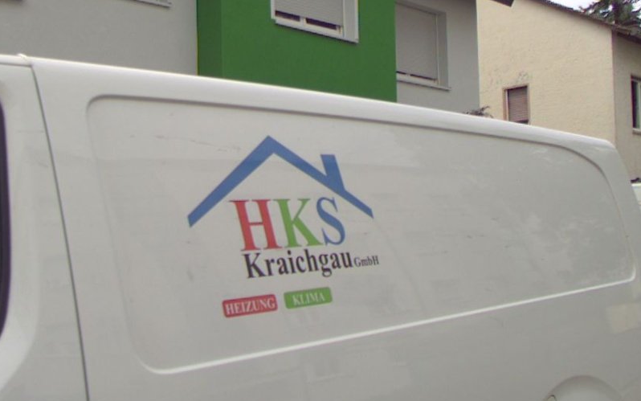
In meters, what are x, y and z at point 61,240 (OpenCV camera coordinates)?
(-0.56, 0.08, 1.66)

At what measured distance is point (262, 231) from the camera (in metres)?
2.05

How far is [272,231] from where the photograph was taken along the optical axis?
6.76ft

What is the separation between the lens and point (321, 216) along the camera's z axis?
179 centimetres

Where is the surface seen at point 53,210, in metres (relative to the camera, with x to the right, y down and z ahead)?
(-0.57, 0.02, 1.64)

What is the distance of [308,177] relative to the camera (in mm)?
1712

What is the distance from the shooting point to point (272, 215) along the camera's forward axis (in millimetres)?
1717

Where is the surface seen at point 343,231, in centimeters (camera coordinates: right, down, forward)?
(5, 8, 214)

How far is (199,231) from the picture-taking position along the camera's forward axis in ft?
6.38

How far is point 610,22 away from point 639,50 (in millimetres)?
1294

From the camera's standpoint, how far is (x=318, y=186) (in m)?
1.73

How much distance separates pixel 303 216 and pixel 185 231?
33 cm

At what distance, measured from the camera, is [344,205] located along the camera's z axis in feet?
6.84

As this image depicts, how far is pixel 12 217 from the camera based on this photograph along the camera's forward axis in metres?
1.37
